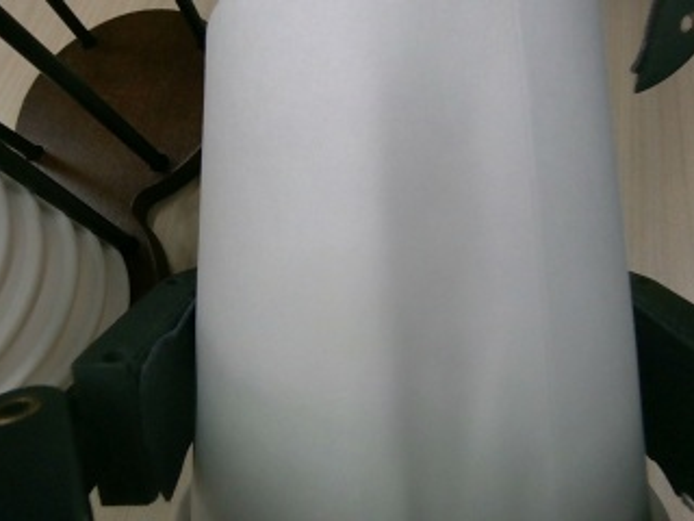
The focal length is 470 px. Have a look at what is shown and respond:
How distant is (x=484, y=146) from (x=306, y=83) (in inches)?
0.84

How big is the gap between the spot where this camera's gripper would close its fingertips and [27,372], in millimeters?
112

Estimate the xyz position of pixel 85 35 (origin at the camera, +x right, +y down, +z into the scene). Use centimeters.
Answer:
(-12.5, -10.8, 22.5)

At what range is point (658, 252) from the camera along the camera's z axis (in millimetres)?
155

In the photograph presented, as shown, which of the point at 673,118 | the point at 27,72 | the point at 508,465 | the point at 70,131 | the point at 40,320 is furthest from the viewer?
the point at 27,72

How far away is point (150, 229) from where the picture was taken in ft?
0.65

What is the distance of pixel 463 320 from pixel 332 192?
20 millimetres

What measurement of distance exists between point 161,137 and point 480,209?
0.18 meters

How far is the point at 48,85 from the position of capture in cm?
22.4

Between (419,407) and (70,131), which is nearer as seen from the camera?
(419,407)

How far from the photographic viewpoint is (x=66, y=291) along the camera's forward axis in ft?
0.47

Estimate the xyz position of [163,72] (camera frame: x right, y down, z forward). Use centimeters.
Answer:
(-8.4, -8.6, 21.4)

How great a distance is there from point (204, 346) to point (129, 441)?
15 millimetres

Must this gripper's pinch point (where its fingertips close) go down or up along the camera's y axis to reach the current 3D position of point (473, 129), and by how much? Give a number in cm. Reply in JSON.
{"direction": "up", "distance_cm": 2.1}

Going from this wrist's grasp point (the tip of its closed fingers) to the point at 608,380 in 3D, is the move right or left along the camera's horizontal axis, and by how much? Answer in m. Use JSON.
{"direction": "right", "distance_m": 0.019}

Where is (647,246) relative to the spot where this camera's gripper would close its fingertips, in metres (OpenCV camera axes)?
(0.090, -0.011, 0.044)

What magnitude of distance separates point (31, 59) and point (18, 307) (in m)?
0.07

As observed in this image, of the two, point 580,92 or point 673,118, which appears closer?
point 580,92

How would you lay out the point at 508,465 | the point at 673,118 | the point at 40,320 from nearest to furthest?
the point at 508,465 < the point at 40,320 < the point at 673,118

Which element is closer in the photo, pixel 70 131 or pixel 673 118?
pixel 673 118

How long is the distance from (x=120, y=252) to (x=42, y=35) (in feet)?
0.55

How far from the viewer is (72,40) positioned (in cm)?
25.3

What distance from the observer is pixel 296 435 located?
5.3 centimetres

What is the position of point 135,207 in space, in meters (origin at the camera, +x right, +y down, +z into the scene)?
(-0.086, -0.022, 0.192)

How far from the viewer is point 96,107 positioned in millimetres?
158

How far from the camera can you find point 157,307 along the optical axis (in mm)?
76

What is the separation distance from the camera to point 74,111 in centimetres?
21.5
